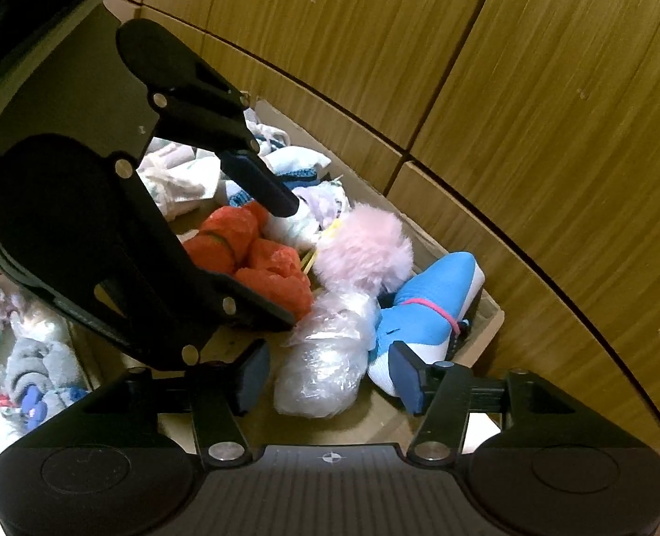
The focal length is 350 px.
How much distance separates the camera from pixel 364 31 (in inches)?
9.06

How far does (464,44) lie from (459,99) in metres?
0.042

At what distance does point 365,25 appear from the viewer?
0.744ft

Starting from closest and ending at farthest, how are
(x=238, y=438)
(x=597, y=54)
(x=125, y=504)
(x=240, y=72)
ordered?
(x=125, y=504)
(x=238, y=438)
(x=597, y=54)
(x=240, y=72)

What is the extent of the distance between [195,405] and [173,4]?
592 mm

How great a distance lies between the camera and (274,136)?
323 mm

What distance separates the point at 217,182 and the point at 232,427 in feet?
0.757

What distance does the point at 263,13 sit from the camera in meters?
0.279

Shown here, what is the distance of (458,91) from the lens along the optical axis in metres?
0.209

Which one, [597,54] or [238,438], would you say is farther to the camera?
[597,54]

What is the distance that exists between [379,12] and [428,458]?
0.926ft

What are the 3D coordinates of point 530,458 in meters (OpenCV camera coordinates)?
(0.036, 0.034, 0.048)

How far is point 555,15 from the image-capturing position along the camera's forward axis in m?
0.136

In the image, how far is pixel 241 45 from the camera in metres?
0.324

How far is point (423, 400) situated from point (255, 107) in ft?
1.132

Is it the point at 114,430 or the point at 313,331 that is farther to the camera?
the point at 313,331

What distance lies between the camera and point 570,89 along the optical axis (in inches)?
6.10

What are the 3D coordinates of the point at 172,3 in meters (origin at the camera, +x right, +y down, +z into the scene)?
(-0.253, -0.420, 0.391)

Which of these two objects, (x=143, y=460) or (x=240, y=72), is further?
(x=240, y=72)

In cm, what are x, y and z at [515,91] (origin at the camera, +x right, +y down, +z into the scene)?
(11.9, -11.5, 18.0)

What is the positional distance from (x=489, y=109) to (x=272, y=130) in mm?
209

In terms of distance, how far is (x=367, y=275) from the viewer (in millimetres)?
237

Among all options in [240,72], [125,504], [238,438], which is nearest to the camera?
[125,504]
